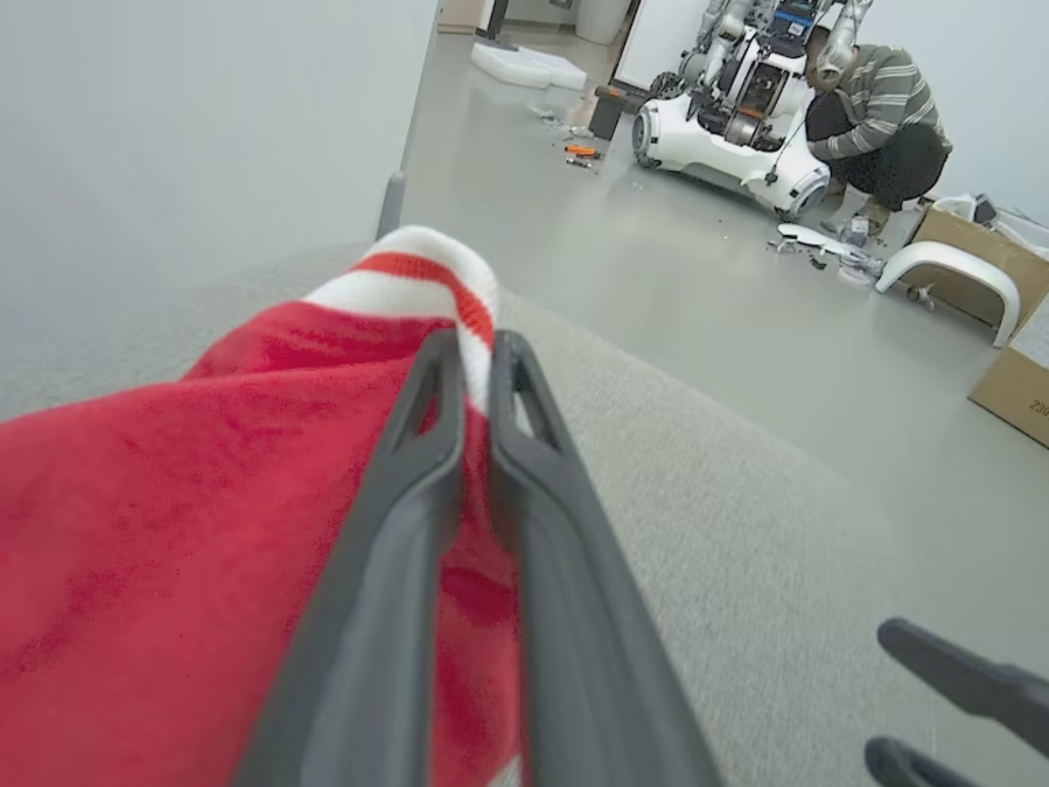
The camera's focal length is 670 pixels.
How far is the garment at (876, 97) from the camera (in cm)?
213.6
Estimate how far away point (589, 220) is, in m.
2.01
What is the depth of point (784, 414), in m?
1.34
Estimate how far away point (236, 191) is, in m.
0.84
